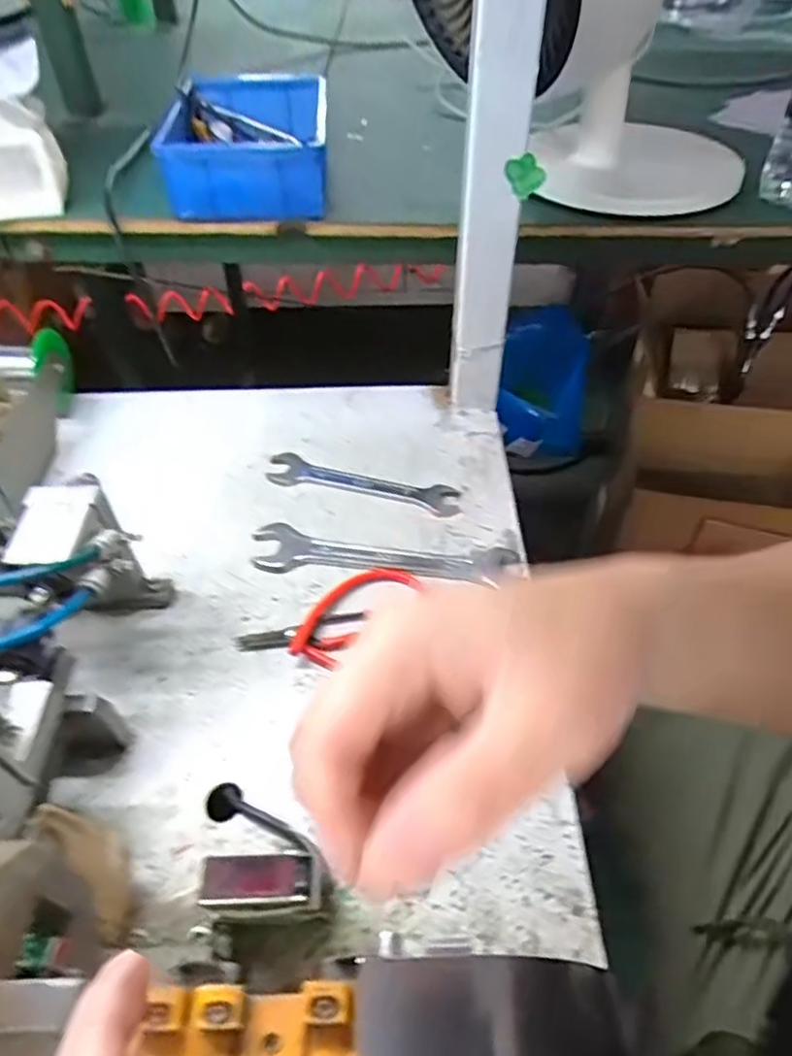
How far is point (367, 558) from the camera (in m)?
0.479
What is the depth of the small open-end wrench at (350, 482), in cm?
53.9
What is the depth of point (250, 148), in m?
0.581
